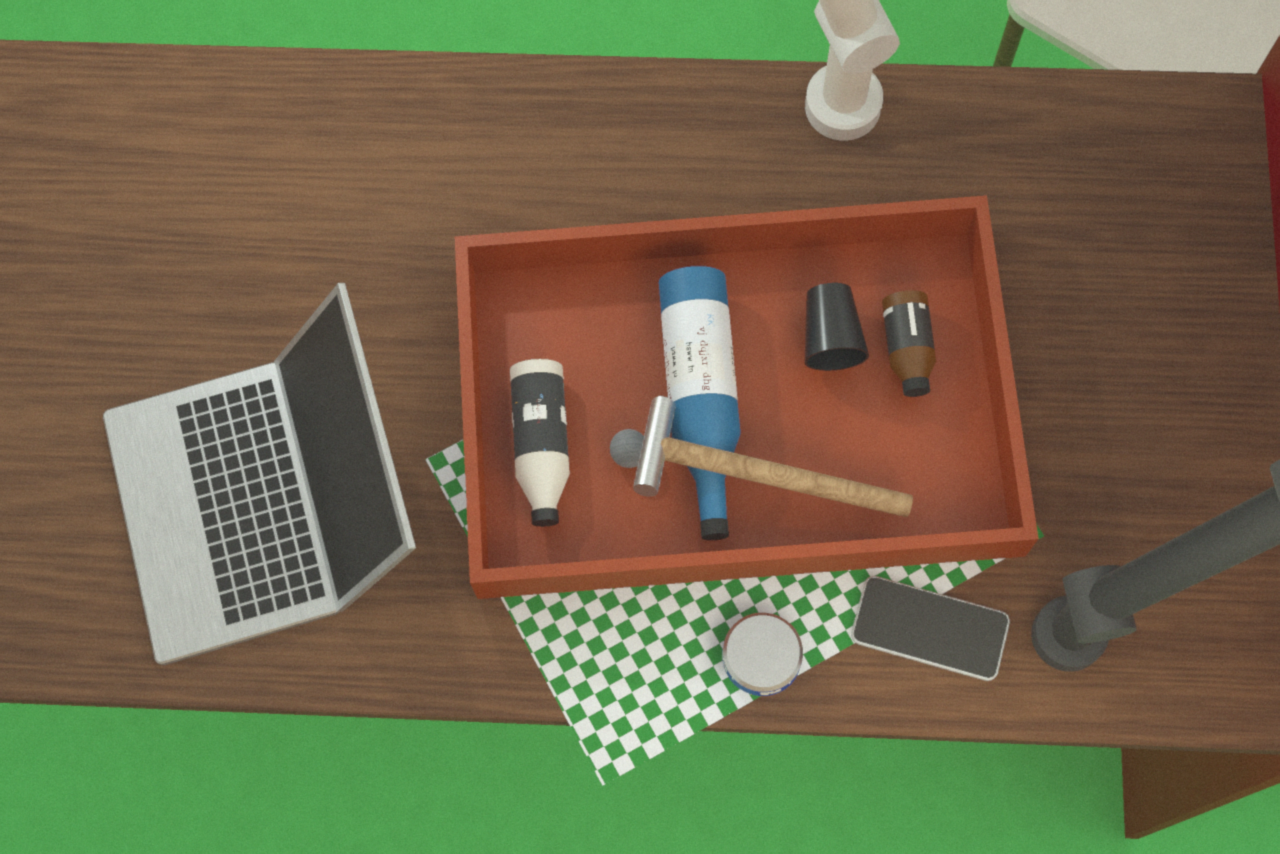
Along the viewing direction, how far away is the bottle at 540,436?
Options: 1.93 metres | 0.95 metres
1.93 metres
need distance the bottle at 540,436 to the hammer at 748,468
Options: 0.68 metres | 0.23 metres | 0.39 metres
0.23 metres
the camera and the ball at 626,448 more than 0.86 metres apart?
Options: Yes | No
Yes
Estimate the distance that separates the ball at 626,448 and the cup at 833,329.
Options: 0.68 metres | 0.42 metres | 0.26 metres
0.26 metres
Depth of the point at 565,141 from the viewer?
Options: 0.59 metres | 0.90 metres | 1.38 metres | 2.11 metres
2.11 metres
